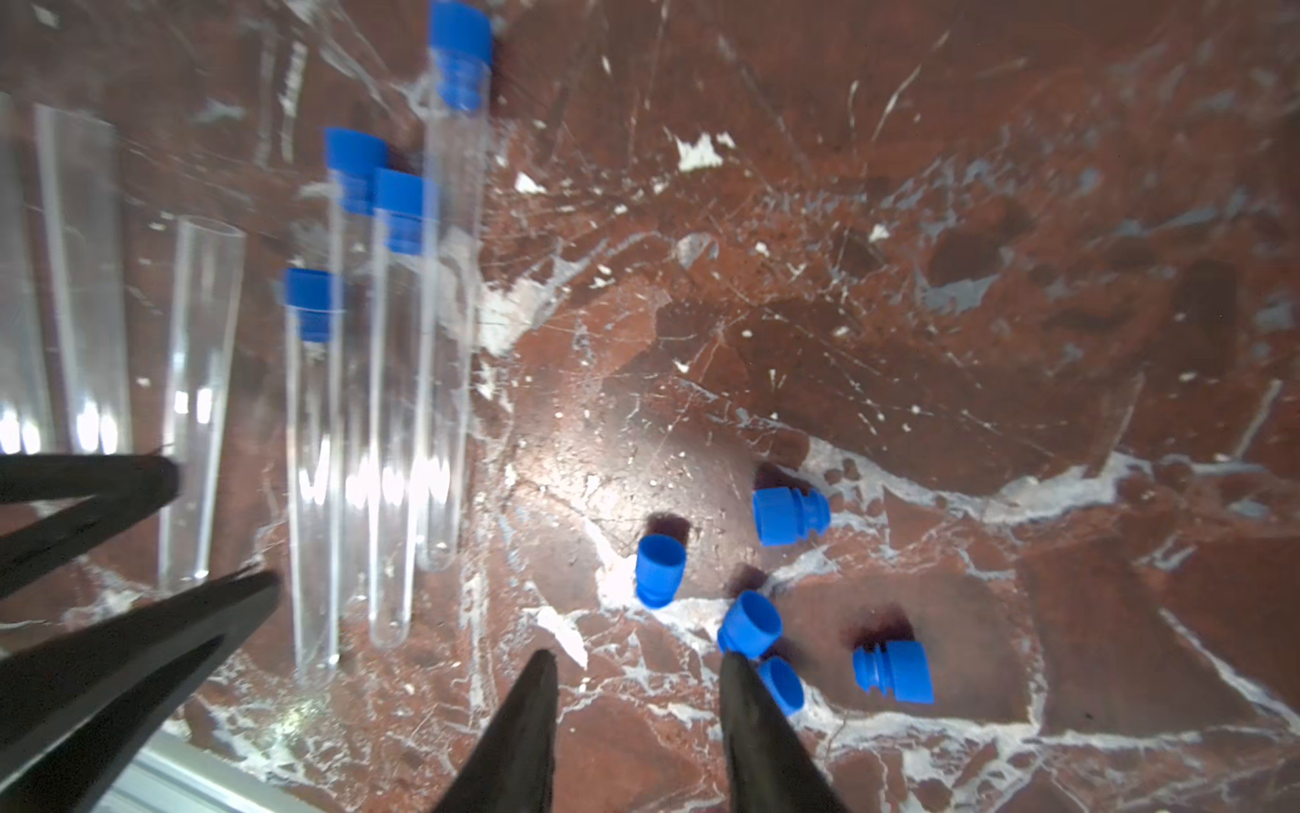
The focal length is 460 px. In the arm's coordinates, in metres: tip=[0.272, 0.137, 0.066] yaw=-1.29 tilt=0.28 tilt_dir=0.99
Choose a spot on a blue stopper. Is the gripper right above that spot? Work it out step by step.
Blue stopper: at (661, 554)
Spot straight below the gripper: (669, 531)
Error right in the picture ≈ -0.001 m
Error up in the picture ≈ -0.005 m
Picture right, in the arm's axes = (cos(yaw), sin(yaw)) = (cos(-1.29), sin(-1.29)) = (0.277, -0.961)
Picture up, in the arm's axes = (-sin(yaw), cos(yaw)) = (0.961, 0.277)
Move = error right × picture right + error up × picture up = -0.001 × (0.277, -0.961) + (-0.005) × (0.961, 0.277) = (-0.005, 0.000) m
New position = tip + move = (0.272, 0.137) + (-0.005, 0.000) = (0.267, 0.137) m
Distance to move = √((-0.005)² + 0.000²) = 0.005 m
Lined up (within 0.02 m)? 0.005 < 0.02, so yes
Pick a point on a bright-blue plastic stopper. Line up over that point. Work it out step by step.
Bright-blue plastic stopper: at (792, 515)
Spot straight below the gripper: (669, 531)
Error right in the picture ≈ 0.036 m
Error up in the picture ≈ 0.014 m
Picture right, in the arm's axes = (cos(yaw), sin(yaw)) = (cos(-1.29), sin(-1.29)) = (0.277, -0.961)
Picture up, in the arm's axes = (-sin(yaw), cos(yaw)) = (0.961, 0.277)
Move = error right × picture right + error up × picture up = 0.036 × (0.277, -0.961) + 0.014 × (0.961, 0.277) = (0.023, -0.031) m
New position = tip + move = (0.272, 0.137) + (0.023, -0.031) = (0.295, 0.106) m
Distance to move = √(0.023² + (-0.031)²) = 0.039 m
Lined up before moving (within 0.02 m)? 0.039 ≥ 0.02, so no
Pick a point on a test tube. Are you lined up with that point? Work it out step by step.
Test tube: at (210, 244)
Spot straight below the gripper: (669, 531)
Error right in the picture ≈ -0.162 m
Error up in the picture ≈ 0.084 m
Picture right, in the arm's axes = (cos(yaw), sin(yaw)) = (cos(-1.29), sin(-1.29)) = (0.277, -0.961)
Picture up, in the arm's axes = (-sin(yaw), cos(yaw)) = (0.961, 0.277)
Move = error right × picture right + error up × picture up = -0.162 × (0.277, -0.961) + 0.084 × (0.961, 0.277) = (0.036, 0.179) m
New position = tip + move = (0.272, 0.137) + (0.036, 0.179) = (0.308, 0.316) m
Distance to move = √(0.036² + 0.179²) = 0.183 m
Lined up (within 0.02 m)? 0.183 ≥ 0.02, so no
